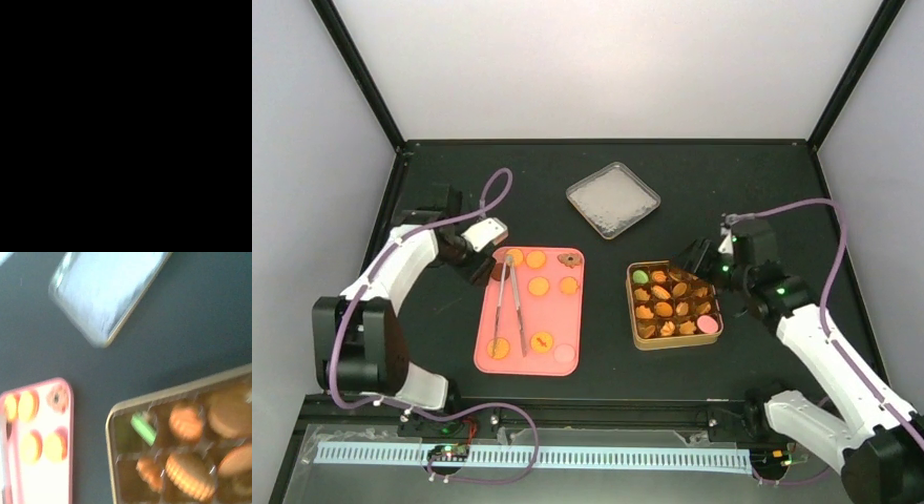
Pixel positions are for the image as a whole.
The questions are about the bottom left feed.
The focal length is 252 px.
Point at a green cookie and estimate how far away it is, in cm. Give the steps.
Location: (143, 427)
Edges: (133, 415), (154, 441)
Apparent size = sqrt((154 - 133)^2 + (441 - 415)^2) = 33 px
True size ≈ 3.3 cm
Distance from the camera = focal length * true size / apparent size = 252 * 3.3 / 33 = 25.2 cm
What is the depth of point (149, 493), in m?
0.233
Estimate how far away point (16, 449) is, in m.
0.441
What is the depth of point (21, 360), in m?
0.482
